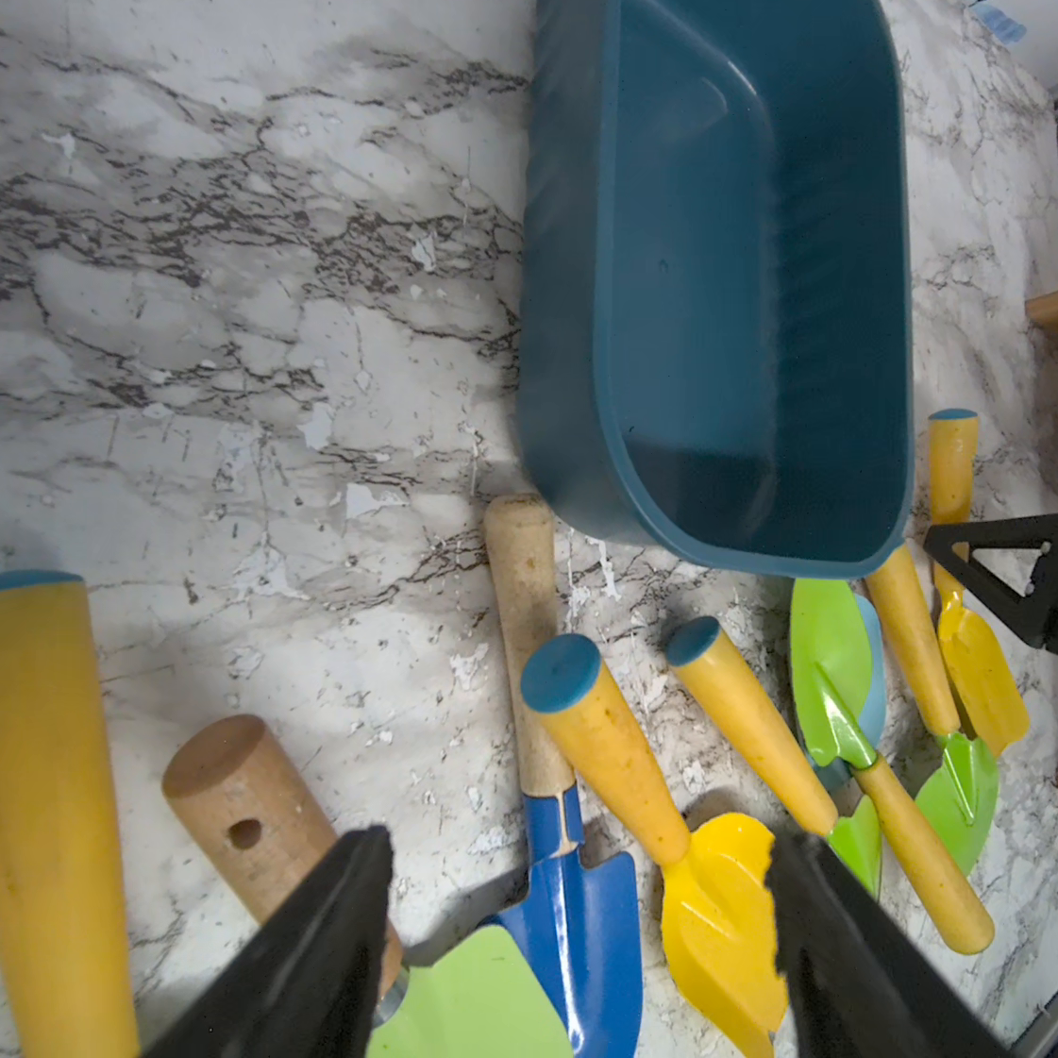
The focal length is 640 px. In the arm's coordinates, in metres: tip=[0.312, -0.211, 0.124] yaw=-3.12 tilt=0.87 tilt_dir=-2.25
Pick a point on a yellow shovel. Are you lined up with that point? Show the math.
Yellow shovel: pixel (978, 670)
Spot straight below the gripper: (340, 742)
Offset right in the image ≈ 0.369 m
Offset up in the image ≈ 0.001 m
Image right, in the arm's axes = (cos(yaw), sin(yaw)) = (cos(-3.12), sin(-3.12)) = (-1.000, -0.022)
Image up, in the arm's axes = (-sin(yaw), cos(yaw)) = (0.022, -1.000)
Move = offset right * image right + offset up * image up = 0.369 * (-1.000, -0.022) + 0.001 * (0.022, -1.000) = (-0.369, -0.009) m
New position = tip + move = (0.312, -0.211) + (-0.369, -0.009) = (-0.057, -0.220) m
Distance to move = sqrt((-0.369)^2 + (-0.009)^2) = 0.369 m
Lined up (within 0.02 m)? 0.369 >= 0.02, so no
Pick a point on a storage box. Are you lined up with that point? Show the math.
Storage box: pixel (722, 249)
Spot straight below the gripper: (340, 742)
Offset right in the image ≈ 0.154 m
Offset up in the image ≈ 0.187 m
Image right, in the arm's axes = (cos(yaw), sin(yaw)) = (cos(-3.12), sin(-3.12)) = (-1.000, -0.022)
Image up, in the arm's axes = (-sin(yaw), cos(yaw)) = (0.022, -1.000)
Move = offset right * image right + offset up * image up = 0.154 * (-1.000, -0.022) + 0.187 * (0.022, -1.000) = (-0.150, -0.190) m
New position = tip + move = (0.312, -0.211) + (-0.150, -0.190) = (0.162, -0.401) m
Distance to move = sqrt((-0.150)^2 + (-0.190)^2) = 0.242 m
Lined up (within 0.02 m)? 0.242 >= 0.02, so no
